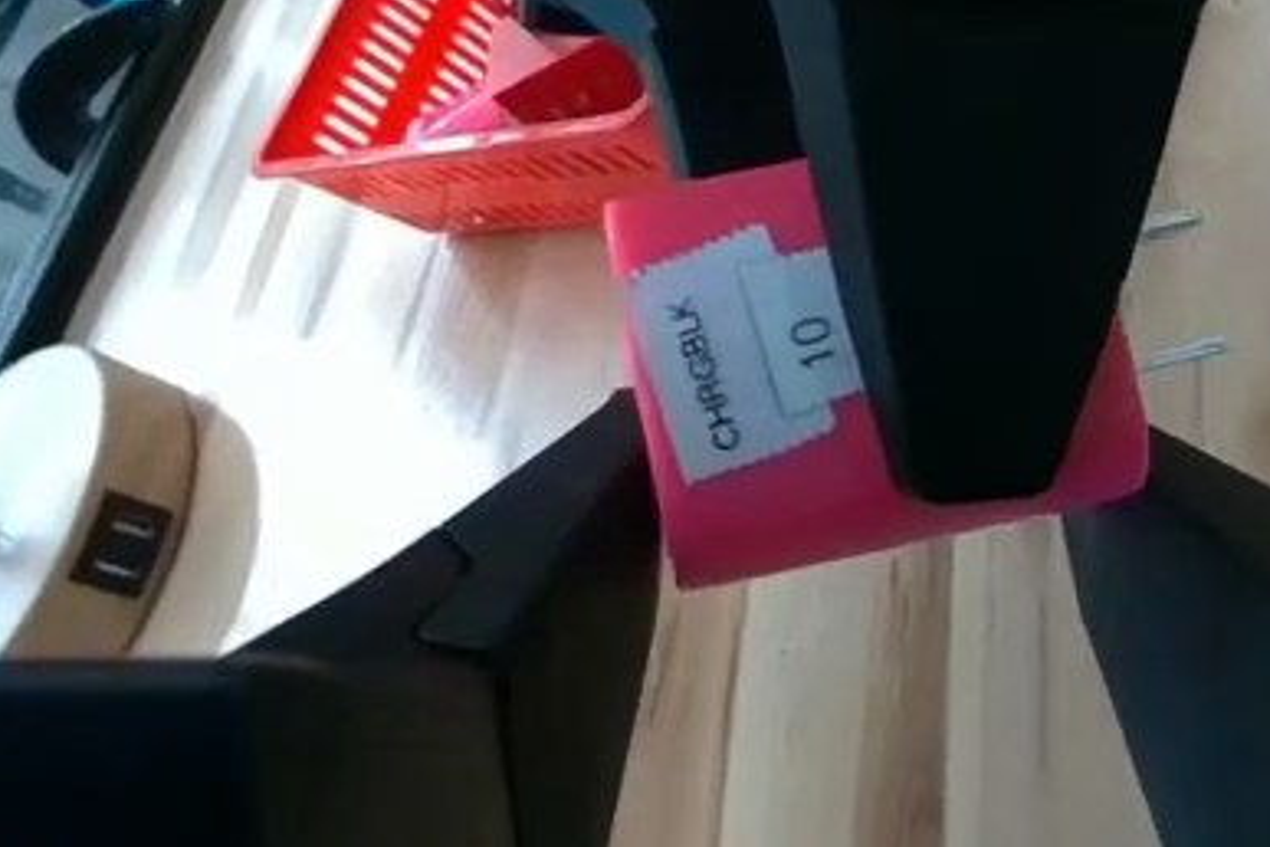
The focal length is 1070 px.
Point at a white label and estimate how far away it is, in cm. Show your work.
Pixel: (736, 306)
Opposite edges: (713, 242), (783, 451)
Size in the image = √((783 − 713)² + (451 − 242)²) = 220 px
True size ≈ 1.6 cm
Distance = focal length × true size / size in the image = 1070 × 1.6 / 220 = 7.8 cm
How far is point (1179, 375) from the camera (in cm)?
19.1
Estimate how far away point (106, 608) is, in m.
0.313
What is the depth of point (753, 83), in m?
0.122
